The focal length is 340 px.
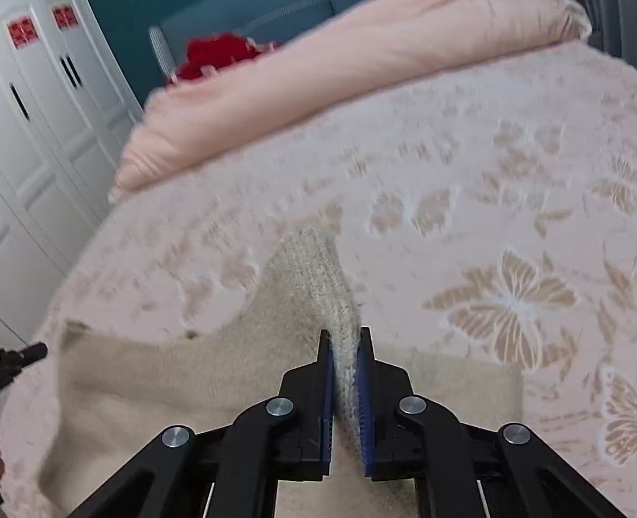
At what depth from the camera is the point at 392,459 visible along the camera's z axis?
63 millimetres

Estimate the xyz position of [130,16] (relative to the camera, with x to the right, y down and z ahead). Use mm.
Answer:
(-1227, -1506, 1459)

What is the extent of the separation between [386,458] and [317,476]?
1.6cm

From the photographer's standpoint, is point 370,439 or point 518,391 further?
point 518,391

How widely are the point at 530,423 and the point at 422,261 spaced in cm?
21.6

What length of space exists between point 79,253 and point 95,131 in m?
0.741

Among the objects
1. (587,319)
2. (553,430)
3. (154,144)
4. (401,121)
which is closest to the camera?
(553,430)

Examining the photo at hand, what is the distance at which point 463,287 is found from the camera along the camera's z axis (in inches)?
12.68

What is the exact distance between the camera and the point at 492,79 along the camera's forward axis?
2.317 ft

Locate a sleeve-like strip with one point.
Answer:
[313, 273]

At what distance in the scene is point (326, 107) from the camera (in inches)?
35.01

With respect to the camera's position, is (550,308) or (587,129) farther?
(587,129)

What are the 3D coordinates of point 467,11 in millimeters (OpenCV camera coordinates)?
(484, -844, 832)

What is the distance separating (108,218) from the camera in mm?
989

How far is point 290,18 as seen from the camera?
4.524 ft

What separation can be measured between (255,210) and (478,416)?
50.1cm

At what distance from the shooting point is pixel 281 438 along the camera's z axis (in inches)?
2.77

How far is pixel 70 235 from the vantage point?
1.367 meters
